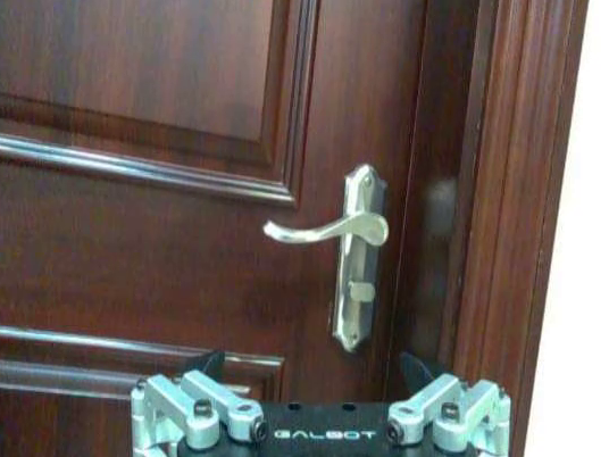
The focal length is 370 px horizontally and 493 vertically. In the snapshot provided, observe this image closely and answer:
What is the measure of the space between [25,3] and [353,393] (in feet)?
1.426

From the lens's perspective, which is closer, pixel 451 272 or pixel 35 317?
pixel 451 272

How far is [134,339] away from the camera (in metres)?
0.371

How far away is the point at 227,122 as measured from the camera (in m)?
0.373

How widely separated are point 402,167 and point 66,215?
13.50 inches

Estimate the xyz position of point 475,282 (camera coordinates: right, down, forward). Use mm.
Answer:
(138, 33, 300)

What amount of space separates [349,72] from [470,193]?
15.8 centimetres

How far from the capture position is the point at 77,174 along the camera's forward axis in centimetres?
35.4

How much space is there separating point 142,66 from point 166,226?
0.390ft

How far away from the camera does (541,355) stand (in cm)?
32.9

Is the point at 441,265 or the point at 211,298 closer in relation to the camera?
the point at 441,265

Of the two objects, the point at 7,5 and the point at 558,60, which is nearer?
the point at 558,60

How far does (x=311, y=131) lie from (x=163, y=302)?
0.662ft

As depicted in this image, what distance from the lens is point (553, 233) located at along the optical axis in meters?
0.297

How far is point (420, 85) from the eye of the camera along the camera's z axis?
0.388 m

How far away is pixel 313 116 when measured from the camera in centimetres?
38.5

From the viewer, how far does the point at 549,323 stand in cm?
32.9

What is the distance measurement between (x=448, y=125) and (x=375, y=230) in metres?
0.096

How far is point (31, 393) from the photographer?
359 mm

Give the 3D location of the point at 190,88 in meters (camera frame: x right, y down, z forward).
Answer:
(-0.113, -0.104, 0.365)

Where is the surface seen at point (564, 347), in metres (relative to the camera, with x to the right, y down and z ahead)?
(0.231, 0.079, 0.332)
